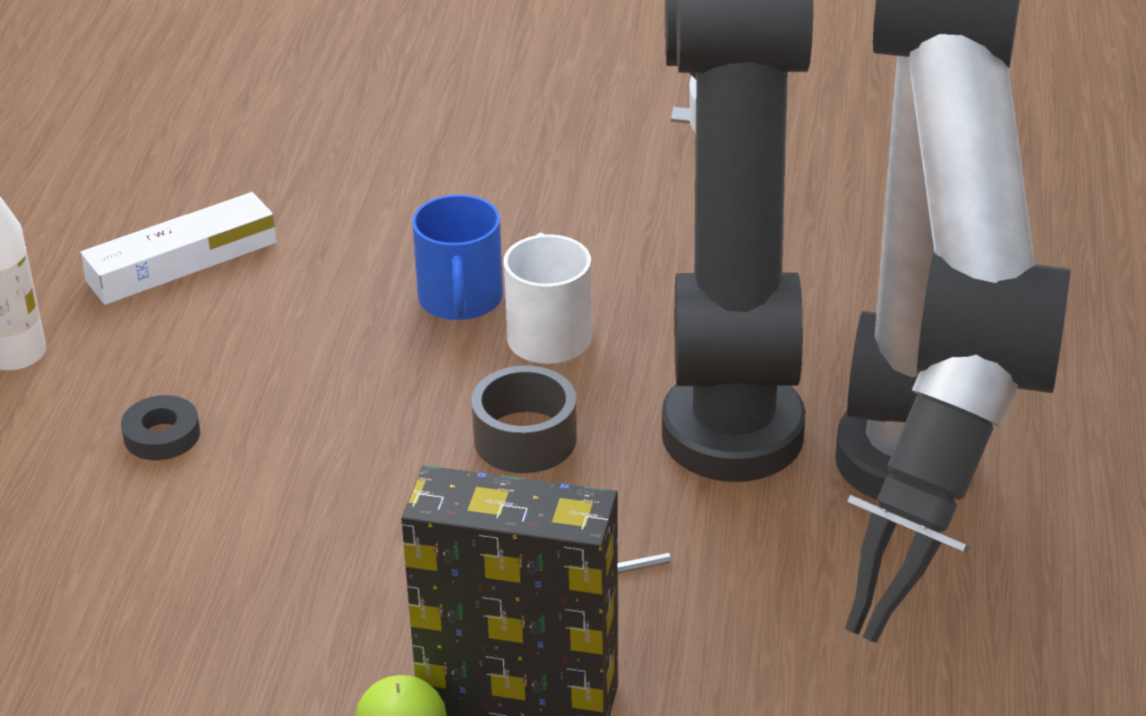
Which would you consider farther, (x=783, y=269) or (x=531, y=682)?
(x=783, y=269)

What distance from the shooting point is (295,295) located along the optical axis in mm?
2173

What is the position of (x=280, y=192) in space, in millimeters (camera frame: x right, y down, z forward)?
(-307, -174, 2314)

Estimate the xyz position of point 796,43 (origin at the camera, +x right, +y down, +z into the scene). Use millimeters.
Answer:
(180, -253, 1769)

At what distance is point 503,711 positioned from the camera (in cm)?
171.8

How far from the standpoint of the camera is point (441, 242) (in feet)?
6.839

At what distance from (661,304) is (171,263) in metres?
0.487

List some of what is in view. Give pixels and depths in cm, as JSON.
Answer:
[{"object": "mug", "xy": [457, 257], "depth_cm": 208.5}]

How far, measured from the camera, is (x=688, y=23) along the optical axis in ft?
5.785

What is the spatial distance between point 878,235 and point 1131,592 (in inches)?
21.17

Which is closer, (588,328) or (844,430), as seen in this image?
(844,430)

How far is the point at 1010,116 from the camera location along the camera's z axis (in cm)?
161.0

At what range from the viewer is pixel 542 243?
2091 millimetres

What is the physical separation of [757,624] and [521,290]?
0.414 meters

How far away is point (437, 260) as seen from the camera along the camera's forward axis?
2.098 metres

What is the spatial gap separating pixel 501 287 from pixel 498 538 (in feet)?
1.941

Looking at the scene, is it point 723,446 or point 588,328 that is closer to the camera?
point 723,446

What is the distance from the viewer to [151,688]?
5.794 ft
